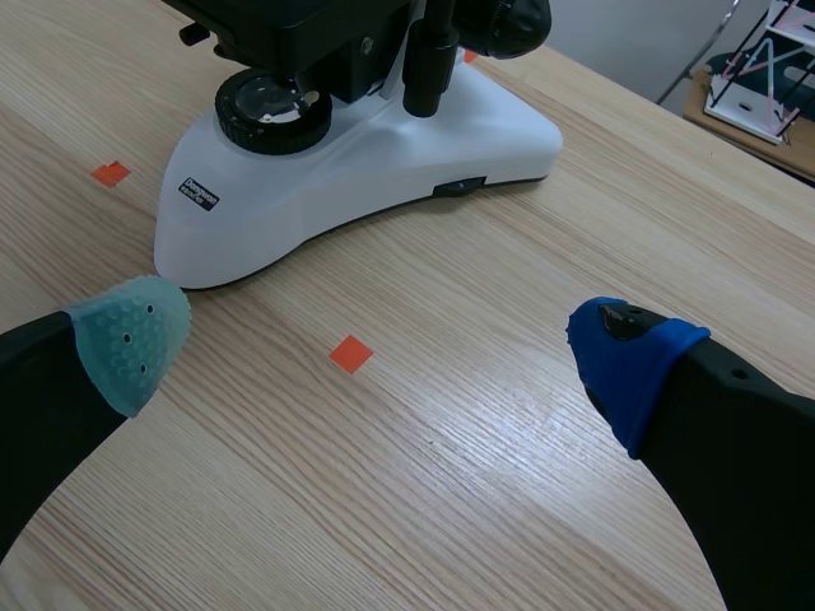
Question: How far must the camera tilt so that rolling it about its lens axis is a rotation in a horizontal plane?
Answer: Approx. 29 degrees

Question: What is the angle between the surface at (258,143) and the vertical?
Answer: Approx. 20 degrees

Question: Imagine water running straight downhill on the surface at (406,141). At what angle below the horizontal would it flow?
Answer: Approx. 32 degrees

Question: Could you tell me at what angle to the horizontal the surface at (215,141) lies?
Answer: Approx. 34 degrees

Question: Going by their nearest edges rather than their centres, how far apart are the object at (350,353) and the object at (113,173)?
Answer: Approx. 19.3 centimeters

